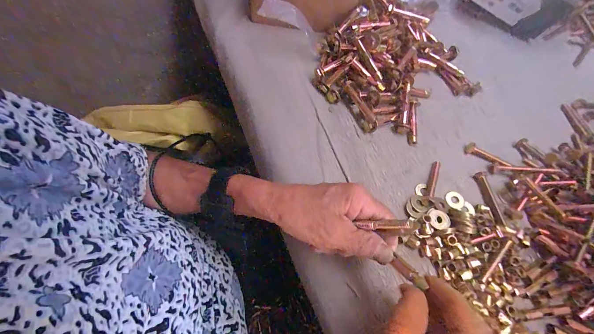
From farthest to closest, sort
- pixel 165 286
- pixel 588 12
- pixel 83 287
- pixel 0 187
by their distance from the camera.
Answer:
pixel 588 12 → pixel 165 286 → pixel 83 287 → pixel 0 187

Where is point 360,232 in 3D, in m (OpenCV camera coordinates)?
(0.051, 0.053, 0.209)

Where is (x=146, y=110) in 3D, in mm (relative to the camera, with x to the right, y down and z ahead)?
(-291, -109, 500)

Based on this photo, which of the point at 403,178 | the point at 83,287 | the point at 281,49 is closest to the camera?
the point at 83,287

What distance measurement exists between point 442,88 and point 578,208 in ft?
0.669

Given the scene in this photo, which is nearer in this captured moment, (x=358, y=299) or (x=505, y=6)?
(x=358, y=299)

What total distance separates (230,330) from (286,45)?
15.27 inches

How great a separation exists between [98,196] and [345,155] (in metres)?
0.240

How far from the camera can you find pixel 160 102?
49.8 centimetres

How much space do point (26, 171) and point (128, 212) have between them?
0.104 m

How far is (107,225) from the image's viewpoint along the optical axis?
20.1 cm

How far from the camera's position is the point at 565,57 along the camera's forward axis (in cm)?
41.8

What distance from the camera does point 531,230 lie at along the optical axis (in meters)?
0.283

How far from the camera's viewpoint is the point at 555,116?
36.2 centimetres

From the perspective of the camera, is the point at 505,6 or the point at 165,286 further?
the point at 505,6

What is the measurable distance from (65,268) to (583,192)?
47.6cm

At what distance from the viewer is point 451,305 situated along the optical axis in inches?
6.53

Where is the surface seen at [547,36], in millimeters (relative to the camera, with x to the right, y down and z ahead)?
(421, -220, 435)

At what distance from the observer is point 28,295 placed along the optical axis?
13.6 centimetres

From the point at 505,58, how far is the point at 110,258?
1.851ft

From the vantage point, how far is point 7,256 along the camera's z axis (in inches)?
5.17

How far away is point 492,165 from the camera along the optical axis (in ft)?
1.049

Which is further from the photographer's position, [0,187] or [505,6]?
[505,6]
